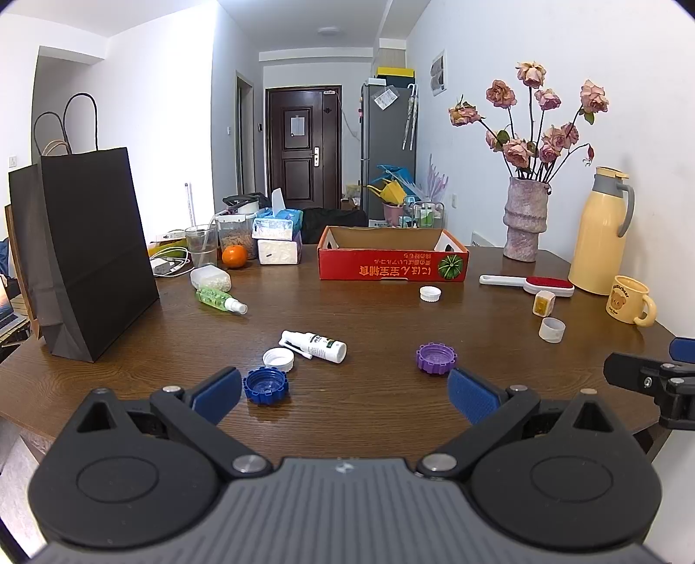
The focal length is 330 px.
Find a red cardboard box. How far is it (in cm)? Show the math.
Position in the image: (351, 253)
Opposite edges: (318, 253), (468, 255)
Span in the image = sqrt((468 - 318)^2 + (255 - 253)^2) = 150 px
Physical span ≈ 32.3 cm
Distance from the camera = focal length * physical span / span in the image = 330 * 32.3 / 150 = 71.1 cm
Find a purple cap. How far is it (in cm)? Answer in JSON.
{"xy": [435, 357], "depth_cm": 42.1}
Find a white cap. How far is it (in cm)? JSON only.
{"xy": [233, 304], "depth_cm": 54.3}
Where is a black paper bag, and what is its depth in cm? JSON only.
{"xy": [78, 226], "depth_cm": 36.7}
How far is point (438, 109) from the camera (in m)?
2.31
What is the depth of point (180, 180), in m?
2.67
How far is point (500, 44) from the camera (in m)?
1.16
